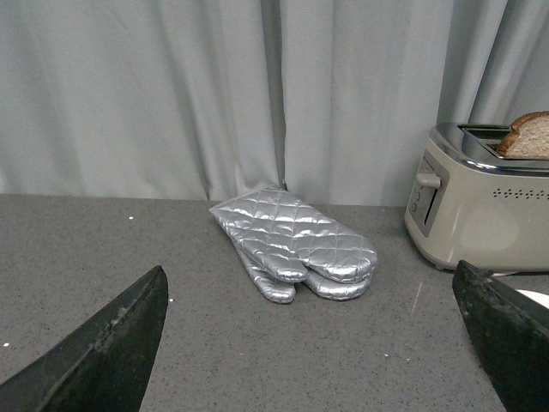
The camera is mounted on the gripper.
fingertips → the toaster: 43.7 cm
